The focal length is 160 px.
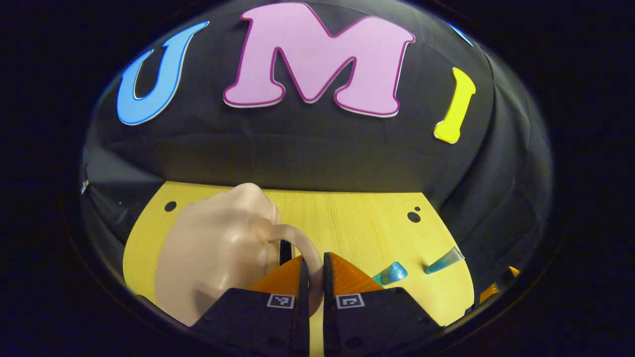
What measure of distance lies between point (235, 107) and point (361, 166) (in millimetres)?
348

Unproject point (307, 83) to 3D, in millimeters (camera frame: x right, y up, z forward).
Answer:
(-17, 200, 234)

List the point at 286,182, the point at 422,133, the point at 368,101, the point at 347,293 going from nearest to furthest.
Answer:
1. the point at 347,293
2. the point at 368,101
3. the point at 422,133
4. the point at 286,182

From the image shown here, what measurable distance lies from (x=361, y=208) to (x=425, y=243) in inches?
10.09

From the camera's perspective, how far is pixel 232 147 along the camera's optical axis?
331mm

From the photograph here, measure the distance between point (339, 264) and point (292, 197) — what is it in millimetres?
400

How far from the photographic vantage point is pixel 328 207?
1.575 ft

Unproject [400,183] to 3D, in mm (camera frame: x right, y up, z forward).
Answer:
(289, -10, 496)

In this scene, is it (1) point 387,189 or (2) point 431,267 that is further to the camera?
(1) point 387,189

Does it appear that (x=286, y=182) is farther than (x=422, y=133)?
Yes

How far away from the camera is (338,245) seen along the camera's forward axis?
37.2 centimetres

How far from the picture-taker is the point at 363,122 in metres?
0.312

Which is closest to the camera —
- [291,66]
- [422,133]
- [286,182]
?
[291,66]

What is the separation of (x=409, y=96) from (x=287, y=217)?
0.471m

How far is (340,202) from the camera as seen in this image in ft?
1.652

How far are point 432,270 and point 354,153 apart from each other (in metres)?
0.413

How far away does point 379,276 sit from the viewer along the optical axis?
0.220 meters

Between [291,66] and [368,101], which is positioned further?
[368,101]

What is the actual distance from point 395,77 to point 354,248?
0.462 m

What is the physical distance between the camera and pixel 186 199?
427 mm

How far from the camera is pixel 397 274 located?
0.184m

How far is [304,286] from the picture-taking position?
3.09 inches

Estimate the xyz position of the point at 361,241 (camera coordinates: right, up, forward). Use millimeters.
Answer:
(118, -184, 384)
